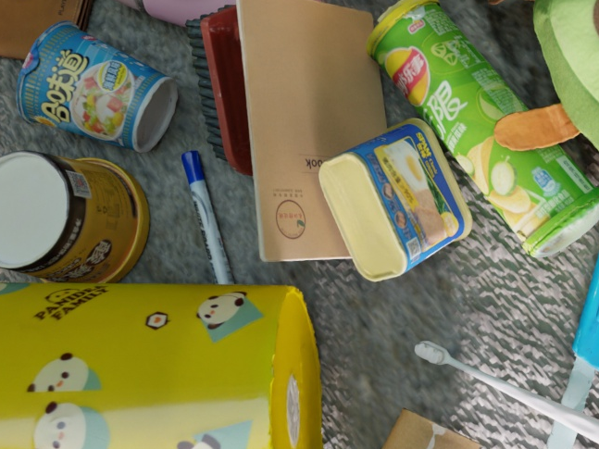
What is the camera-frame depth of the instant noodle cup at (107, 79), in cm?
74.0
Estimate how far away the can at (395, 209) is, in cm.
63.6
